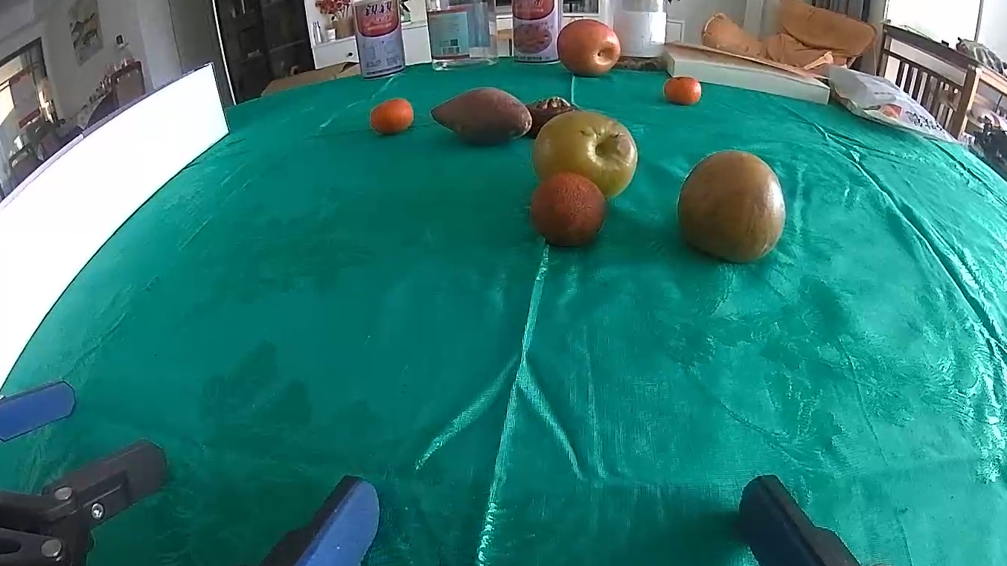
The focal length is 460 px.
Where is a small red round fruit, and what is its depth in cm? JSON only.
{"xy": [567, 208], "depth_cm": 18.4}
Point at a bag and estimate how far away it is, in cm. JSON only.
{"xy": [887, 109], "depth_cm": 37.7}
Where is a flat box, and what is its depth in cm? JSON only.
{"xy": [742, 67], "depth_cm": 43.2}
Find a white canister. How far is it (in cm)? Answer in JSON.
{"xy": [631, 23], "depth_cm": 42.4}
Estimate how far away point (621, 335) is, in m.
0.158
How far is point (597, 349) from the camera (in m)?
0.154
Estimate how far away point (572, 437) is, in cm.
13.0
